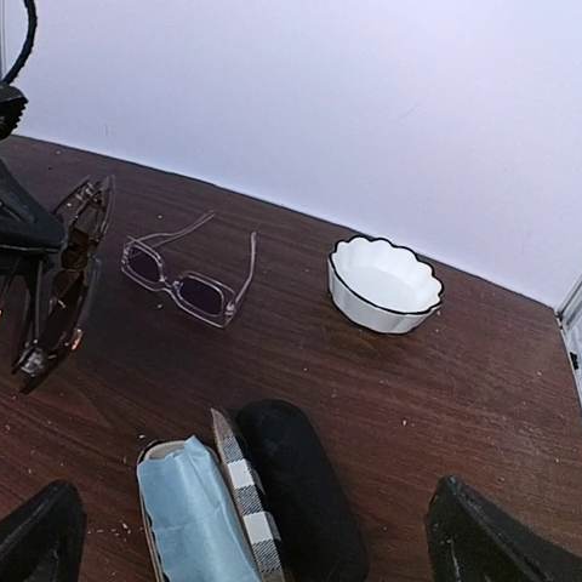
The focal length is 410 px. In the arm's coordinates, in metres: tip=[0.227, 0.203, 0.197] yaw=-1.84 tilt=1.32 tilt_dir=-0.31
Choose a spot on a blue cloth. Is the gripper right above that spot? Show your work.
Blue cloth: at (189, 506)
Where the gripper would land: below the picture
Error right in the picture: about -0.021 m
Error up in the picture: about 0.066 m
Picture right, in the arm's axes = (cos(yaw), sin(yaw)) = (cos(-1.84), sin(-1.84)) = (-0.266, -0.964)
Picture up, in the arm's axes = (-sin(yaw), cos(yaw)) = (0.964, -0.266)
Move = error right * picture right + error up * picture up = -0.021 * (-0.266, -0.964) + 0.066 * (0.964, -0.266) = (0.069, 0.003) m
Target = tip + move = (0.227, 0.203) + (0.069, 0.003) = (0.296, 0.206) m
Distance to move = sqrt(0.069^2 + 0.003^2) = 0.069 m
Lined up (within 0.02 m)? 0.069 >= 0.02, so no
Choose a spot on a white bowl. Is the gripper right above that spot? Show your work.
White bowl: at (383, 287)
Where the gripper would land: below the picture
Error right in the picture: about 0.187 m
Error up in the picture: about 0.341 m
Picture right, in the arm's axes = (cos(yaw), sin(yaw)) = (cos(-1.84), sin(-1.84)) = (-0.266, -0.964)
Picture up, in the arm's axes = (-sin(yaw), cos(yaw)) = (0.964, -0.266)
Move = error right * picture right + error up * picture up = 0.187 * (-0.266, -0.964) + 0.341 * (0.964, -0.266) = (0.279, -0.271) m
Target = tip + move = (0.227, 0.203) + (0.279, -0.271) = (0.506, -0.068) m
Distance to move = sqrt(0.279^2 + (-0.271)^2) = 0.389 m
Lined up (within 0.02 m)? 0.389 >= 0.02, so no
